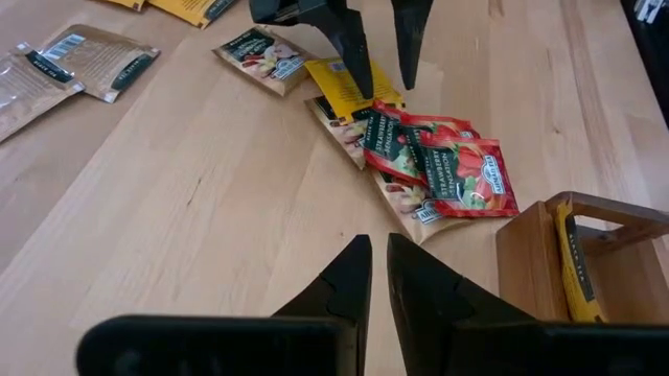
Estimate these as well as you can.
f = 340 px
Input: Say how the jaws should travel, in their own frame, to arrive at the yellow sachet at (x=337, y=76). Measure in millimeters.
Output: The fingertips need to go 11 mm to the left, 49 mm up and 208 mm forward.
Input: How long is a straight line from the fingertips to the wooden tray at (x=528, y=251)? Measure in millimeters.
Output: Close to 142 mm.
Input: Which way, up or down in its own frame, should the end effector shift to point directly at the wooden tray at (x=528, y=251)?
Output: In the gripper's frame, the vertical direction toward the wooden tray at (x=528, y=251) is down.
